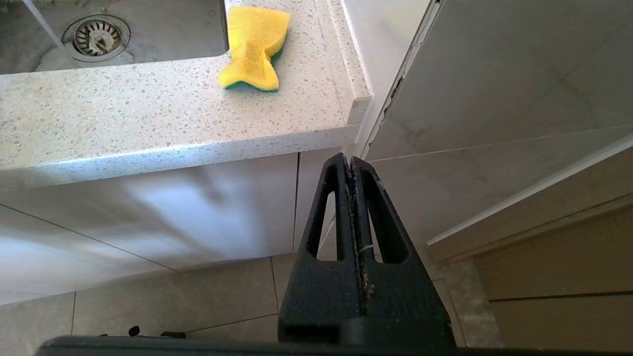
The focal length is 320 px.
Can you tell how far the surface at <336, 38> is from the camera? Roughly 0.319 metres.
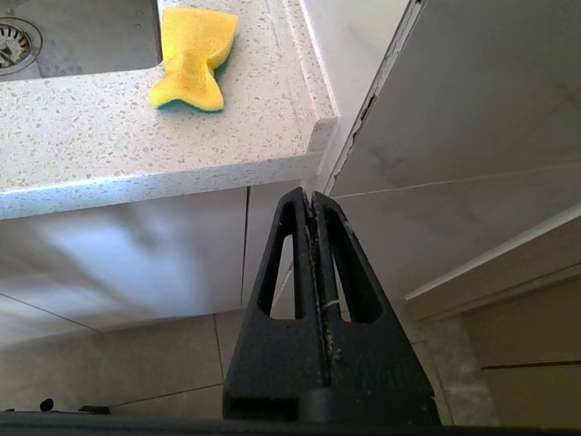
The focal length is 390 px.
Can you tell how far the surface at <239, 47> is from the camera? Roughly 0.346 metres.
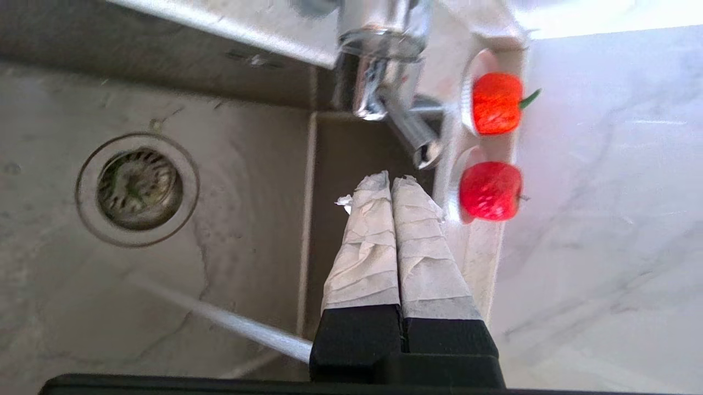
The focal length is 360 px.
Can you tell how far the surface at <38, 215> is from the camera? Roughly 0.324 metres.
